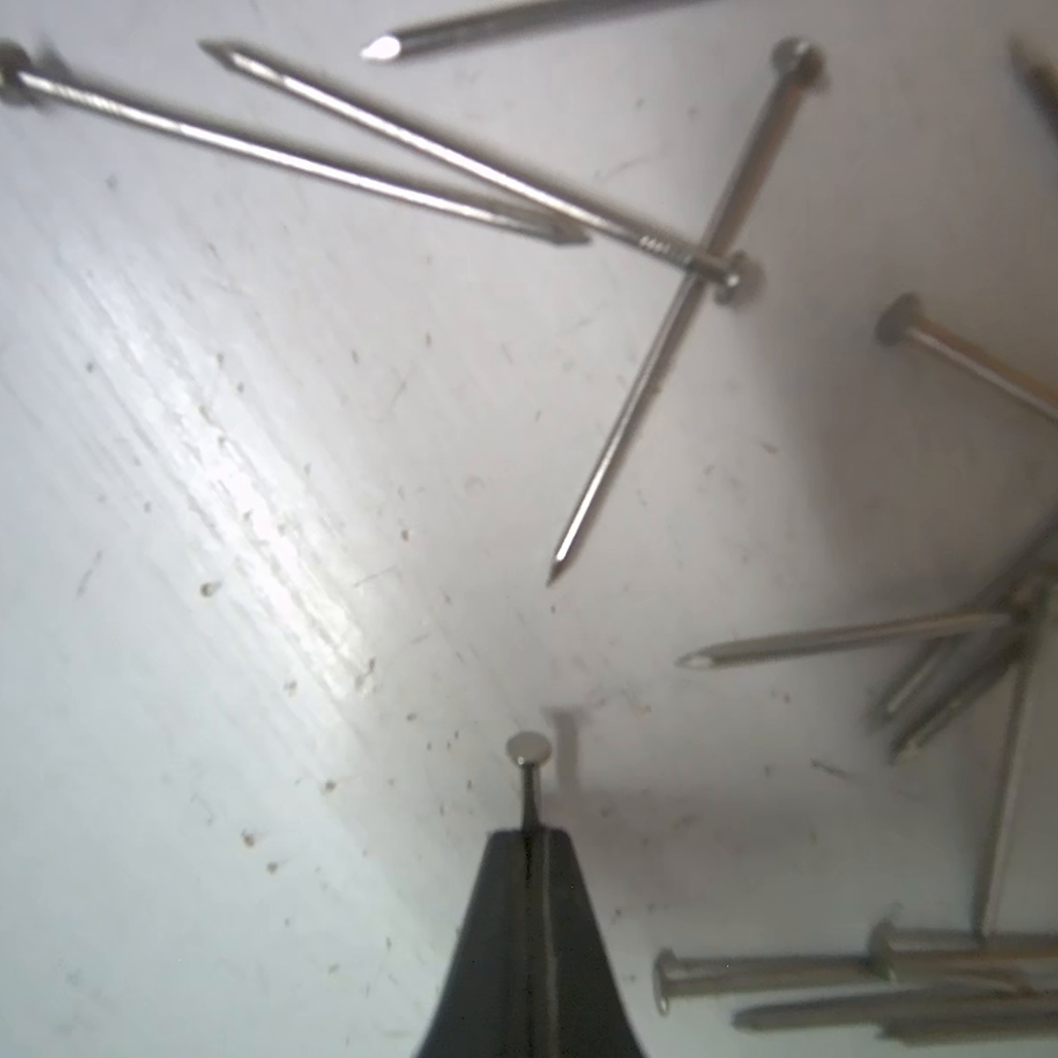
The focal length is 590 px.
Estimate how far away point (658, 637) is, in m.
0.095
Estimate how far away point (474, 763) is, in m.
0.099
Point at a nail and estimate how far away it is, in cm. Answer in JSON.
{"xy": [238, 56], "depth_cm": 7.4}
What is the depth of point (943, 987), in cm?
11.6
